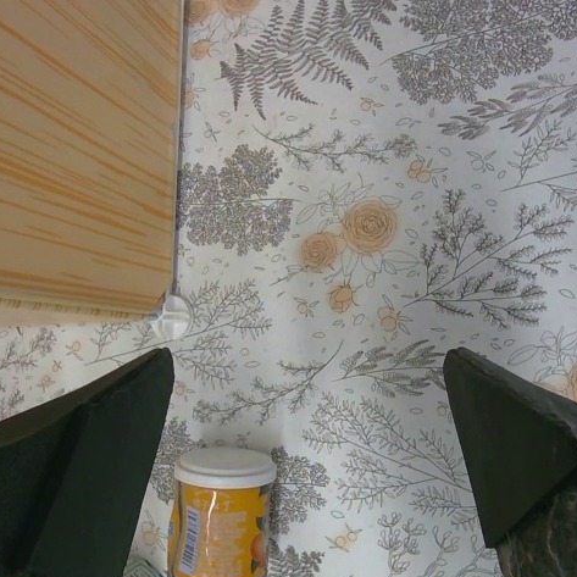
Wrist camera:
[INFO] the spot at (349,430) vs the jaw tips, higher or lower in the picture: Lower
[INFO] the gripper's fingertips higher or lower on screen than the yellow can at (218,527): Higher
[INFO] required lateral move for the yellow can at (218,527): Left
